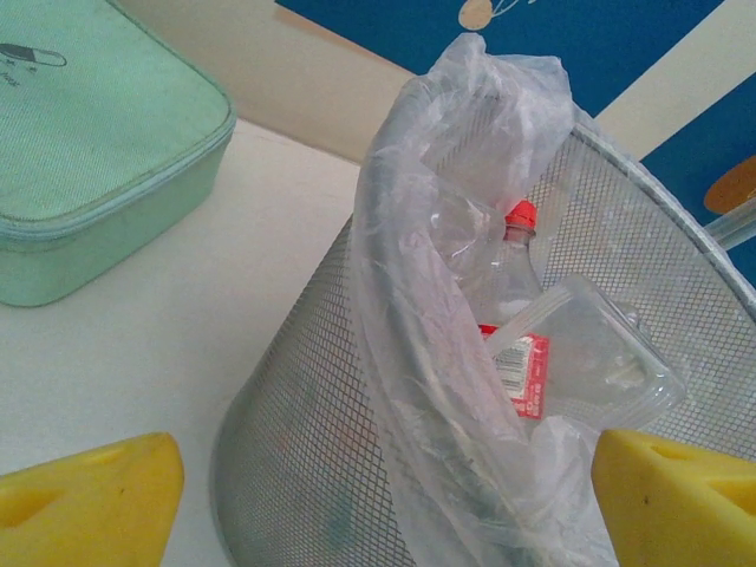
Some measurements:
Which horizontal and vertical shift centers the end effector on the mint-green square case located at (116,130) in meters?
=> 0.191 left / 0.028 up
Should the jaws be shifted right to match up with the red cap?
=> yes
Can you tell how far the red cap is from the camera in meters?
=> 0.279
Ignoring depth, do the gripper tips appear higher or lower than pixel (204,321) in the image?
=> lower
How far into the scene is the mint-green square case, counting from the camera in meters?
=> 0.329
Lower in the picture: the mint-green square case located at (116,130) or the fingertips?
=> the fingertips
